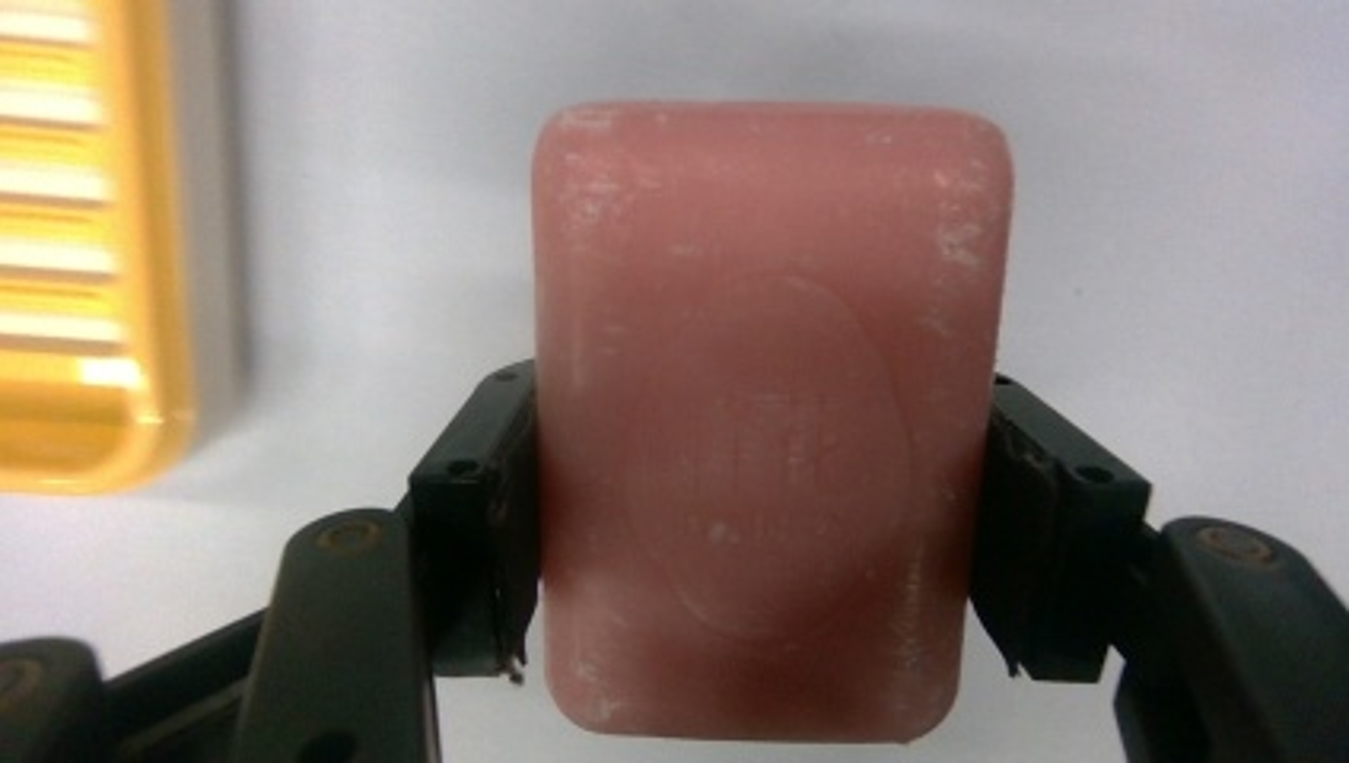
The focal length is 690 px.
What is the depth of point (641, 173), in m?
0.06
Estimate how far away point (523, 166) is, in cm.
17.0
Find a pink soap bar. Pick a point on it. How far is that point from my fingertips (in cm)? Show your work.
Where the fingertips would meet: pixel (728, 421), depth ≈ 11.2 cm
Pink soap bar: pixel (771, 240), depth ≈ 6.1 cm
Forward = object depth - fingertip depth = 6.1 - 11.2 = -5.1 cm
Right of the fingertips ≈ 0.0 cm
Down from the fingertips ≈ -1.9 cm
Total distance = sqrt(forward^2 + right^2 + down^2) = sqrt((-5.1)^2 + 0.0^2 + (-1.9)^2) = 5.4 cm
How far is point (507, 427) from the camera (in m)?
0.07
